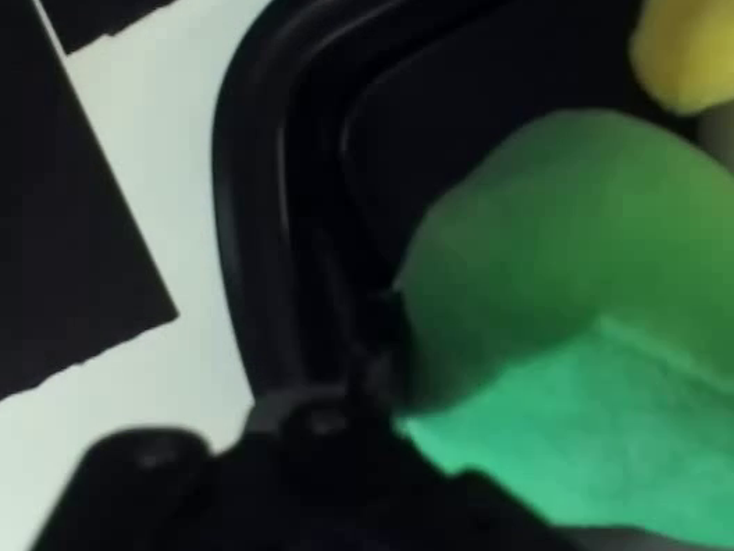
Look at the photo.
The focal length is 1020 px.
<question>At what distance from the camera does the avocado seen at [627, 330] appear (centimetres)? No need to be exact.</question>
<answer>around 13 centimetres</answer>
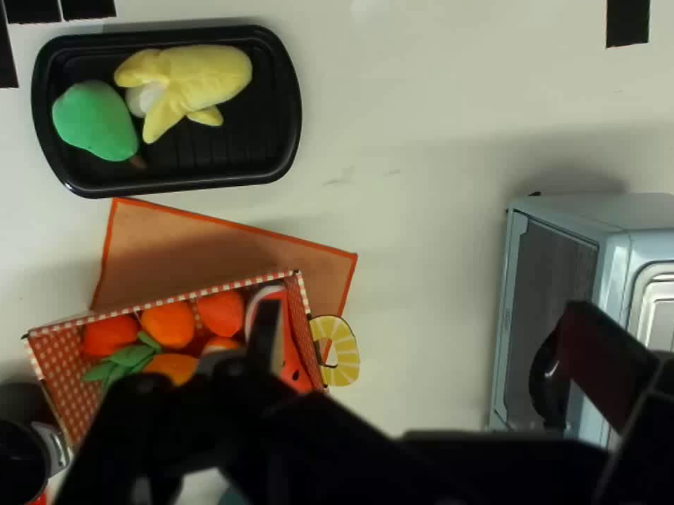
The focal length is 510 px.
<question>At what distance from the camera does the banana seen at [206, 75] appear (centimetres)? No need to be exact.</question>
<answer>around 47 centimetres</answer>
